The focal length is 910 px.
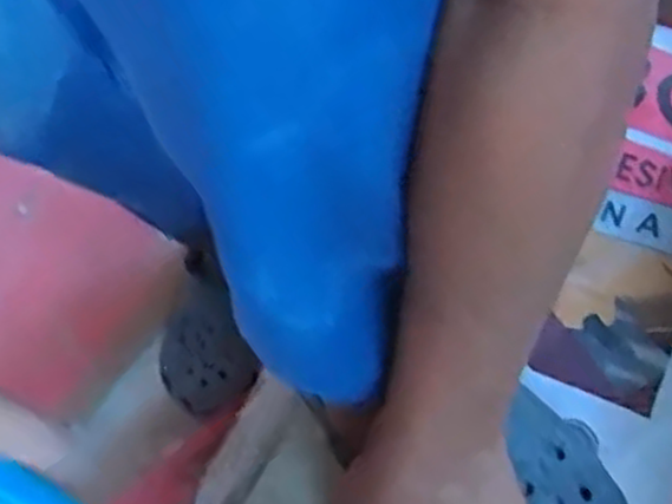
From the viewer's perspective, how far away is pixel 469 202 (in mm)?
302

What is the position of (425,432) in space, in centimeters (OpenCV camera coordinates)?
(4.1, 7.6, 39.3)

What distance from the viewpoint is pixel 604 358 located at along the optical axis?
593 mm

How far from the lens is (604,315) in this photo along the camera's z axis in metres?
0.612

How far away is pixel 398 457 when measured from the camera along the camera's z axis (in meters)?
0.411

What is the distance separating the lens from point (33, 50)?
26.00 inches

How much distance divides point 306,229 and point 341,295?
0.207 feet

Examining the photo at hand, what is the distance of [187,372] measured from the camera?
103.2cm

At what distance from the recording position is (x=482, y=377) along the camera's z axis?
36.8 cm

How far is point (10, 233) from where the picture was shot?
1370mm

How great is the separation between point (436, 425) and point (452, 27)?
0.603 feet

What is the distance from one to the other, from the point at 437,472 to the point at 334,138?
194mm

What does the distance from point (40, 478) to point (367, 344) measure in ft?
0.451

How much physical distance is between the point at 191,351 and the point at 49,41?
447 millimetres

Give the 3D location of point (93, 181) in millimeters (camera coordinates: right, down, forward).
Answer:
(-210, -66, 863)

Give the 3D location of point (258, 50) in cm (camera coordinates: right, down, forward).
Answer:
(-2.0, -5.5, 25.1)

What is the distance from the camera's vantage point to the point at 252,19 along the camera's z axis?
241 mm
